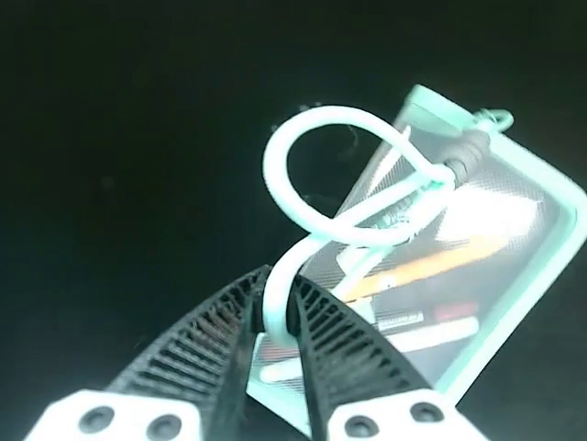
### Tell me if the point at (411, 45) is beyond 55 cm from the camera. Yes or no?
No

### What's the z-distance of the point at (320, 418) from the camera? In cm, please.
7.9

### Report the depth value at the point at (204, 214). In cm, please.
33.3

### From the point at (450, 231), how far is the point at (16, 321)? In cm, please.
35.6

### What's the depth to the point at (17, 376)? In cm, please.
34.4

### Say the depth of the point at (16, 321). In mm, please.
352

